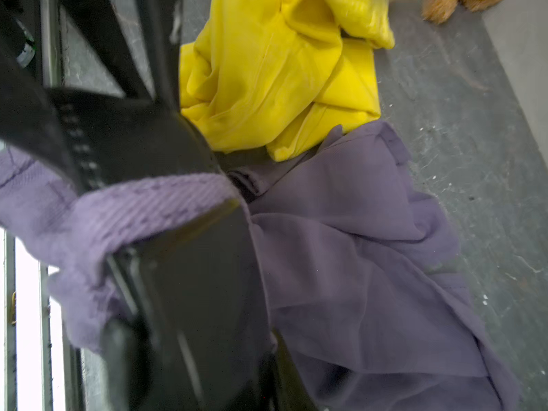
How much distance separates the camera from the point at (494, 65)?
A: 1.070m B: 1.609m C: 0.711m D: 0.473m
D
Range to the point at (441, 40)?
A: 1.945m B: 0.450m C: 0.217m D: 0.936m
B
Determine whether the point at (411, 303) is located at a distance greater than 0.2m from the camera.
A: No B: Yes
B
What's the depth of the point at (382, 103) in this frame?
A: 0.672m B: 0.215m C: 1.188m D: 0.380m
D
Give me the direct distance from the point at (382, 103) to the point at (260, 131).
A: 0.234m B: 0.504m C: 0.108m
A
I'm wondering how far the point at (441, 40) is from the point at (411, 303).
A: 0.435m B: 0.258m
A
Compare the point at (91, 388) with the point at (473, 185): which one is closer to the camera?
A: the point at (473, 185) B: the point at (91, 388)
B
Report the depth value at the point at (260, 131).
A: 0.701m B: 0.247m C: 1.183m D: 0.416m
B
